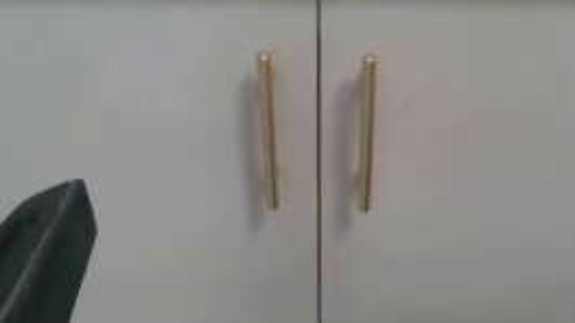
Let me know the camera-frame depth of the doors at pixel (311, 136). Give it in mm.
611

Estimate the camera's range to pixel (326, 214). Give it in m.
0.657

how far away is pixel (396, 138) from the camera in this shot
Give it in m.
0.607

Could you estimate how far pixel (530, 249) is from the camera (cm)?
66.6

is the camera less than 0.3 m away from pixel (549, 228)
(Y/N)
N.

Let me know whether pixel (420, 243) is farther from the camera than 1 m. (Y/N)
N.

